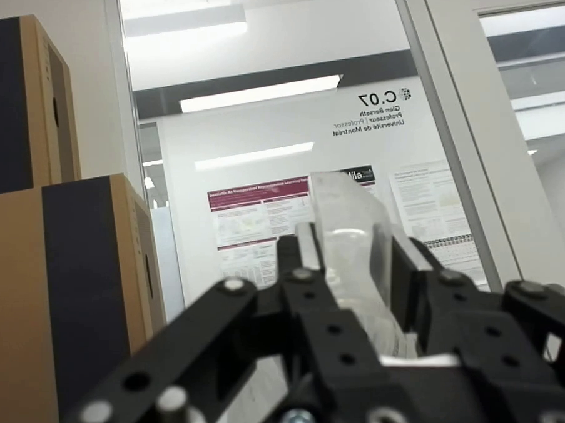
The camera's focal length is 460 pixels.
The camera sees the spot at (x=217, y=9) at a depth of 242.7 centimetres.
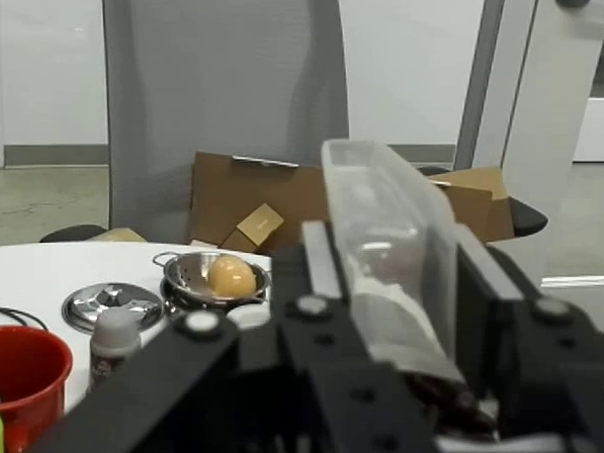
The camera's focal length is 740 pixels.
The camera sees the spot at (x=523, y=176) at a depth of 168.8 centimetres.
